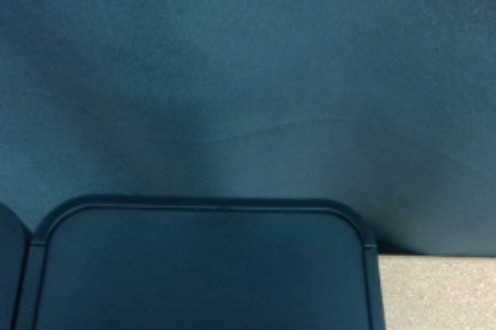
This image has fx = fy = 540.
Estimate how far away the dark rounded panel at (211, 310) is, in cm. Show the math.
True span ≈ 12.0 cm
Edge pixels: (18, 310), (383, 310)
Span in the image = 383 − 18 = 365 px
Depth = focal length × true span ÷ span in the image = 540 × 12.0 ÷ 365 = 17.8 cm
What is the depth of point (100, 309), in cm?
17.7
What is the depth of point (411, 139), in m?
0.353
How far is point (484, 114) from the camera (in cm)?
30.7
